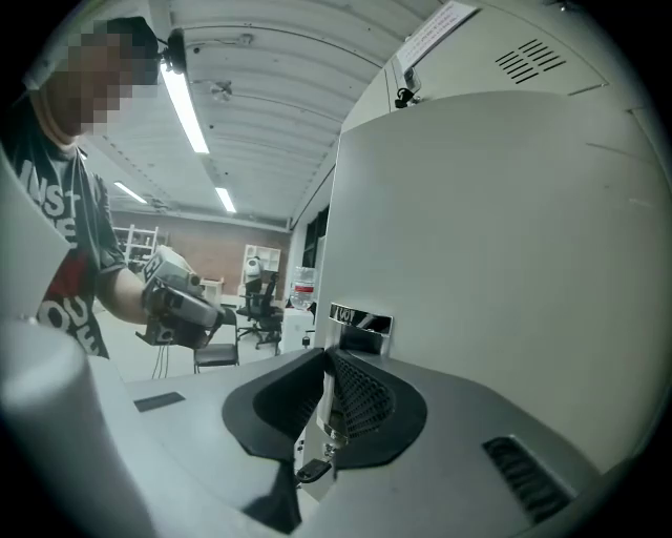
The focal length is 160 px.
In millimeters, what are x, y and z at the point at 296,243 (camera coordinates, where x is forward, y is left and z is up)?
(4003, 940, 679)

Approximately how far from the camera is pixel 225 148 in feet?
5.639

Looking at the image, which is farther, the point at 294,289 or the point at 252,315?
the point at 252,315

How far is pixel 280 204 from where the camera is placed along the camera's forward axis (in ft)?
12.069

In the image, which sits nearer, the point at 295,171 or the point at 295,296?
the point at 295,296

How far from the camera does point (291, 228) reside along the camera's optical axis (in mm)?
4611

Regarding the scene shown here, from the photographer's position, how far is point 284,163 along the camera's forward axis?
7.111 ft

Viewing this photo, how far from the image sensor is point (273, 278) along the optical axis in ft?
8.891

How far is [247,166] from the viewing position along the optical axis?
7.203ft

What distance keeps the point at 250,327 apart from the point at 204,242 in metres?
3.122

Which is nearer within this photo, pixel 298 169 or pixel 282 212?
pixel 298 169

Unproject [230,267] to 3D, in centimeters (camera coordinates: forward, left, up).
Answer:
(413.0, 297.1, 6.1)

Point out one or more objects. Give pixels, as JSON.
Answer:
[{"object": "handle", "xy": [357, 319]}, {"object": "key", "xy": [312, 469]}]

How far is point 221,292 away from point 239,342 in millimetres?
2458

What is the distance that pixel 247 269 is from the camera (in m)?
3.355

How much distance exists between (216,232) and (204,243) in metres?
0.489

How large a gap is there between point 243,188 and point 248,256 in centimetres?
200.7

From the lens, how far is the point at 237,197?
3.276 m
